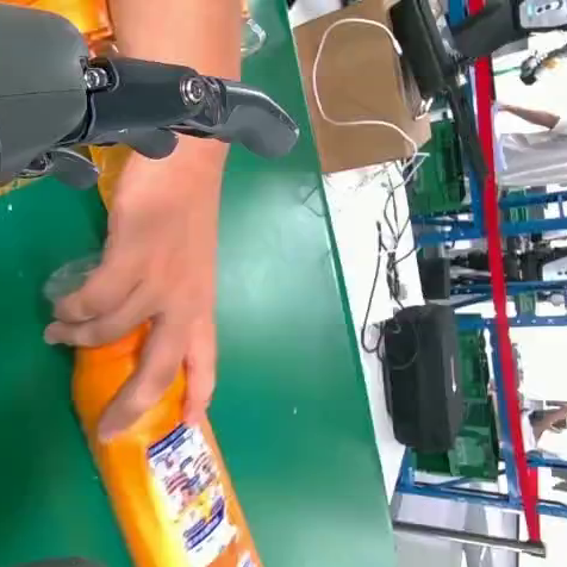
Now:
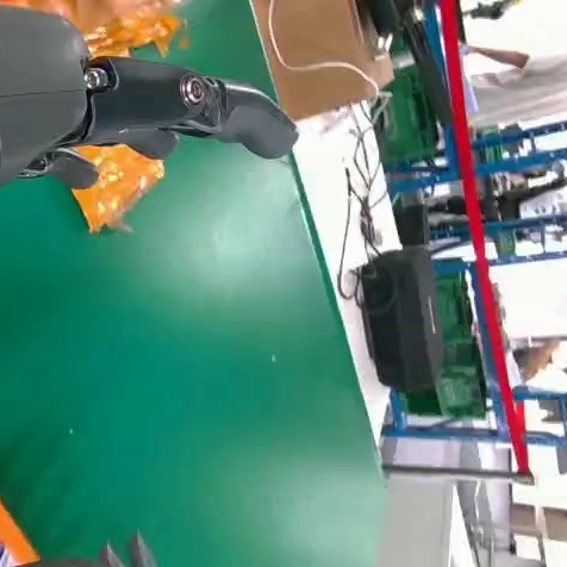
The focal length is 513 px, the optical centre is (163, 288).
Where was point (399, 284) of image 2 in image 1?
[422, 341]
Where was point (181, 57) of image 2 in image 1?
hidden
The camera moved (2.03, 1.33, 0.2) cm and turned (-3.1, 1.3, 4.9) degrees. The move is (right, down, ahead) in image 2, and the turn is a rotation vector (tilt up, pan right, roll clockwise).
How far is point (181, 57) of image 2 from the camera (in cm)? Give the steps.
In image 1: hidden, so can't triangulate
Depth ≈ 51.1 cm
